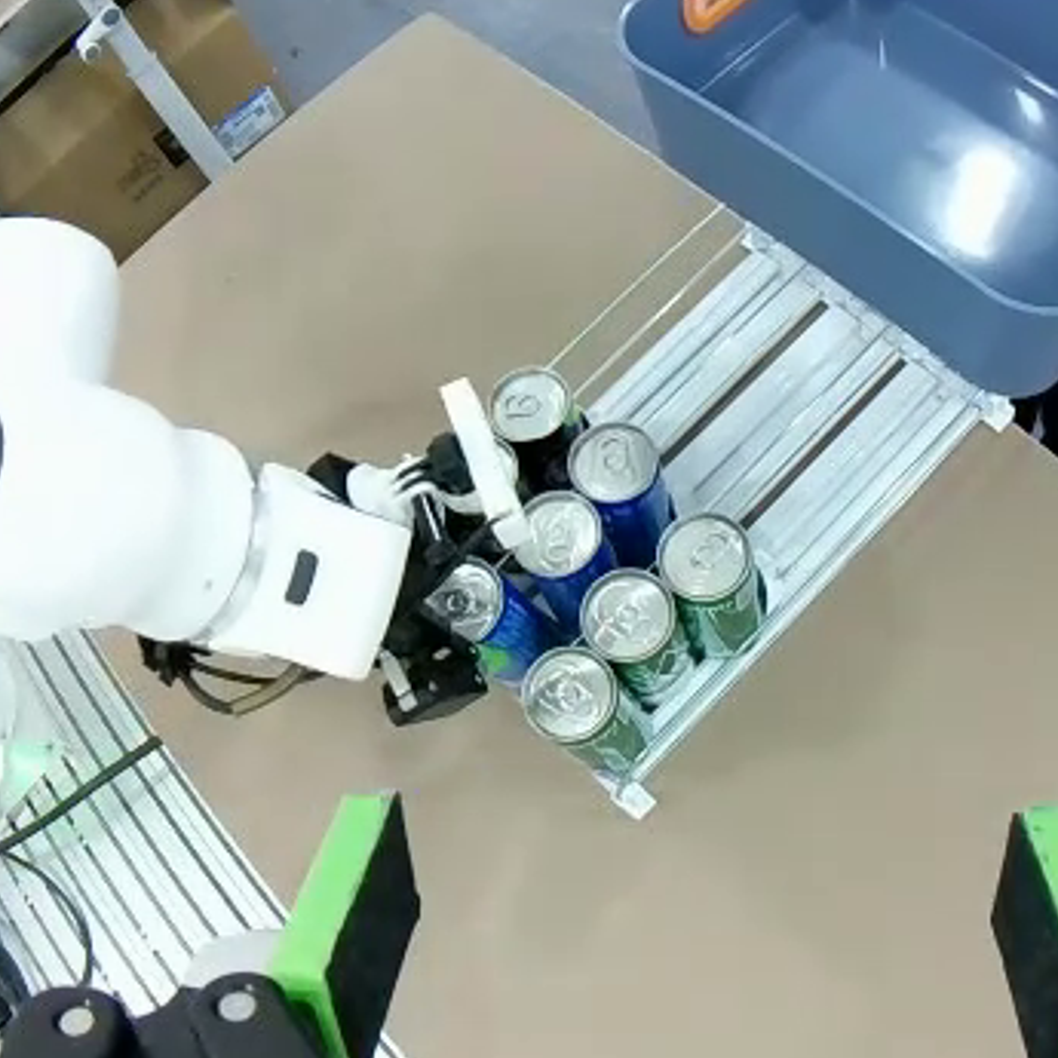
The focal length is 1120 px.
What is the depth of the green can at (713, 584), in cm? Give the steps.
Actual size ~ 4.6 cm
Edges: (678, 602), (754, 564)
Size in pixels = sqrt((754 - 678)**2 + (602 - 564)**2) = 85 px
Depth = focal length * actual size / size in pixels = 1120 * 4.6 / 85 = 60.6 cm
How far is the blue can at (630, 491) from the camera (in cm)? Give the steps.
Actual size ~ 4.2 cm
Edges: (599, 511), (662, 472)
Size in pixels = sqrt((662 - 599)**2 + (511 - 472)**2) = 74 px
Depth = focal length * actual size / size in pixels = 1120 * 4.2 / 74 = 63.6 cm
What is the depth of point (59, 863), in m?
0.86
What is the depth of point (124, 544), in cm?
35.4
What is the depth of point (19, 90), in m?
1.74
